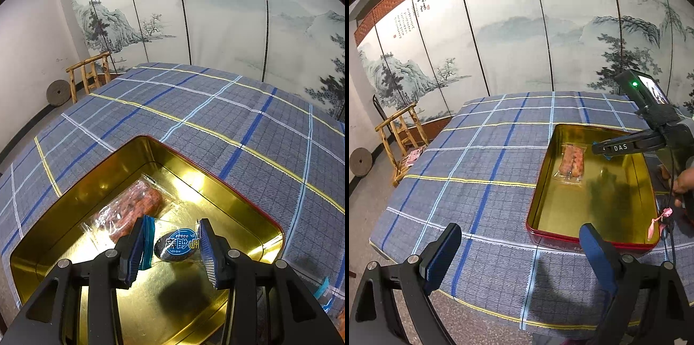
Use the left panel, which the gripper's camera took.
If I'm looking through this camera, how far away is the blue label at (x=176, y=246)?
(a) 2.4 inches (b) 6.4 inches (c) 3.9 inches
(c) 3.9 inches
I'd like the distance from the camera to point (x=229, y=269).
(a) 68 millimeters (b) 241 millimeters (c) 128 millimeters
(a) 68 millimeters
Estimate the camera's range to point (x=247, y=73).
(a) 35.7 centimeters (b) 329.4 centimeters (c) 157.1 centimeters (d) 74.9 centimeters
(d) 74.9 centimeters
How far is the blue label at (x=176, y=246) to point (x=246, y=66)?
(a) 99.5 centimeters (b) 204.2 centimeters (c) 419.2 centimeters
(a) 99.5 centimeters
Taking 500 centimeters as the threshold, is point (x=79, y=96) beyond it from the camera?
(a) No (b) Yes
(a) No
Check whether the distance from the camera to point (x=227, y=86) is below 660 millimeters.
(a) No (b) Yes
(b) Yes
